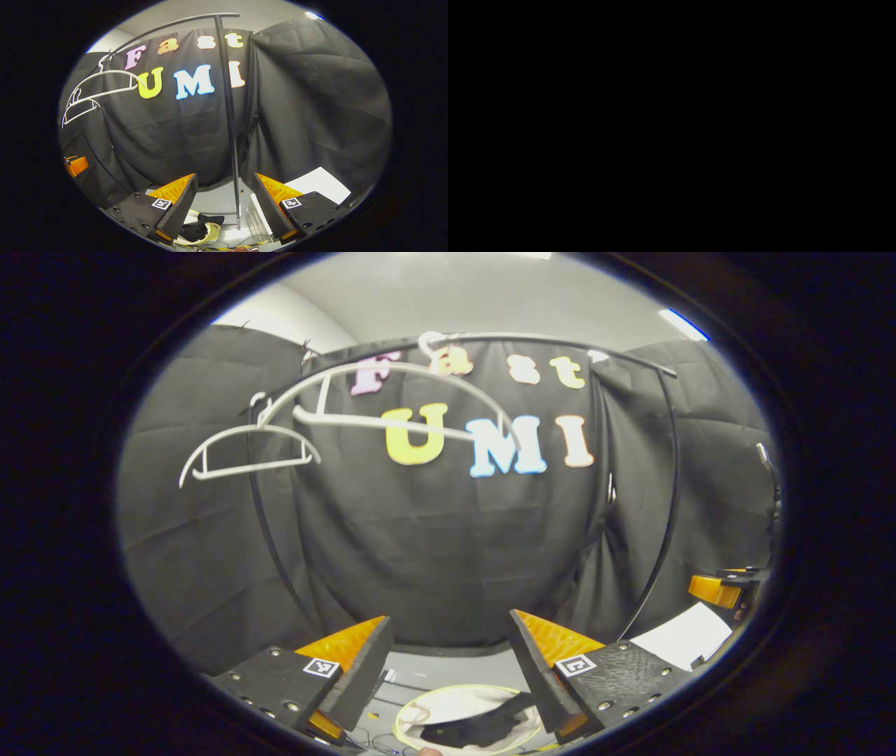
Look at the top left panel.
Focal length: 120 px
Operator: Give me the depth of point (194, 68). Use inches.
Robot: Approximately 33.8 in.
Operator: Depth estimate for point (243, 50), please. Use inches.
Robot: Approximately 33.9 in.
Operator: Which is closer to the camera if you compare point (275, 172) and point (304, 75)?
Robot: Point (304, 75).
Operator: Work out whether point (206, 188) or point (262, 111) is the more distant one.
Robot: Point (206, 188).
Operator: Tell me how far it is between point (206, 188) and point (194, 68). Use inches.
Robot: Approximately 56.2 in.
